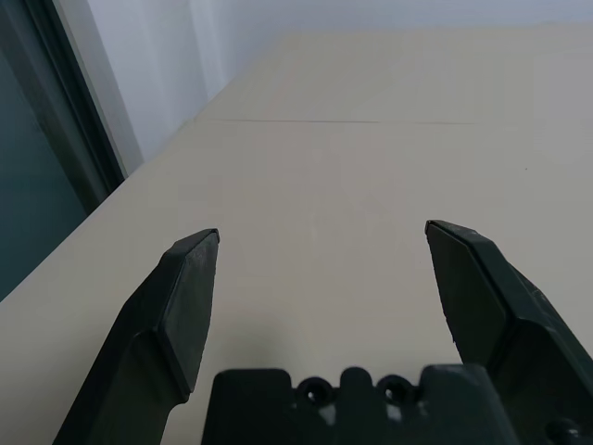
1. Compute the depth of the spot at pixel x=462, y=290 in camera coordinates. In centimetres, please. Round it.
10
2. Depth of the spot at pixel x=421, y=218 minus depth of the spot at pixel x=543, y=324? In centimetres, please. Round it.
24
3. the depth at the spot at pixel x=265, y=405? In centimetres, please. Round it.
6
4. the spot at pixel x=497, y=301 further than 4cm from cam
Yes
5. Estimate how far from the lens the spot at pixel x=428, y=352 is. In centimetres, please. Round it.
21
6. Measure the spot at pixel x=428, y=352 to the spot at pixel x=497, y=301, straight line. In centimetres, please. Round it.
14
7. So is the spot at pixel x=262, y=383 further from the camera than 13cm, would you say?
No
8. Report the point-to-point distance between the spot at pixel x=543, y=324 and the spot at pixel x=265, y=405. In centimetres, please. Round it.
6
